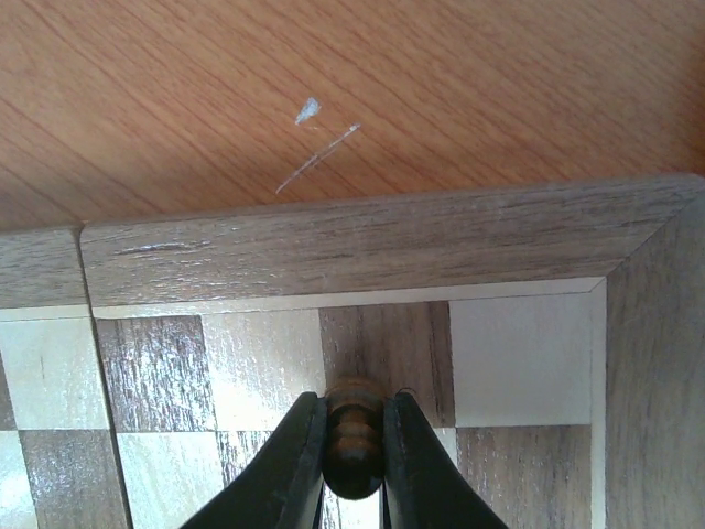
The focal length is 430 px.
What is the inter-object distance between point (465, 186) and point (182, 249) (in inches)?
2.91

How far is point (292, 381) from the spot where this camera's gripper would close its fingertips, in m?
0.019

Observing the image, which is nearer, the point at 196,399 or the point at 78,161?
the point at 196,399

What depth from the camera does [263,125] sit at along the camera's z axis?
120mm

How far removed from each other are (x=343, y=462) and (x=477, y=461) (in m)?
0.041

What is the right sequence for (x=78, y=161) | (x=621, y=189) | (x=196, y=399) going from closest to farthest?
(x=621, y=189) → (x=196, y=399) → (x=78, y=161)

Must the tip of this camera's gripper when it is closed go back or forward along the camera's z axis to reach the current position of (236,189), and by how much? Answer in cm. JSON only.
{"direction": "forward", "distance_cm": 2.9}

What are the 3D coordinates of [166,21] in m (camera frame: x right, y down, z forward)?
(-0.052, -0.068, 0.119)

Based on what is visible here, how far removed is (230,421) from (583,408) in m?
0.084

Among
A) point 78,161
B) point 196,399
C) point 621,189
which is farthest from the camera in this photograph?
point 78,161

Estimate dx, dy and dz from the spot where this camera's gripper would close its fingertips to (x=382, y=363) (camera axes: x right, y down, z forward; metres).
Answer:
(0.006, -0.011, 0.005)

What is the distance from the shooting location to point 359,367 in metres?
0.101

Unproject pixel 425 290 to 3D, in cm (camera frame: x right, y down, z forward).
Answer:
(1.6, 0.6, 9.6)

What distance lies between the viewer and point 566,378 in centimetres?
9.5

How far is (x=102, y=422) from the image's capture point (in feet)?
0.371

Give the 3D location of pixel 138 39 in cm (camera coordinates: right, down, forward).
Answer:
(-6.1, -6.4, 12.1)

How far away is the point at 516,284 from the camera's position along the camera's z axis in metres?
0.093

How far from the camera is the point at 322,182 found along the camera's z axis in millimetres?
121

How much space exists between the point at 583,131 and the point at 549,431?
0.074m

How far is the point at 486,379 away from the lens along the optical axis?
98 millimetres

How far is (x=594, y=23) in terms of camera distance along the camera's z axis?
0.105 meters

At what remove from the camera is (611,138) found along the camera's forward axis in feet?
0.357

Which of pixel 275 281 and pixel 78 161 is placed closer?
pixel 275 281

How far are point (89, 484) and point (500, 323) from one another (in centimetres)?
11.7

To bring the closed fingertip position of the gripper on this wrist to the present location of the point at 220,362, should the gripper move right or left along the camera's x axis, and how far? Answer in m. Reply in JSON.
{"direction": "left", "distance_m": 0.033}

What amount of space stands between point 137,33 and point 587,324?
0.140 m
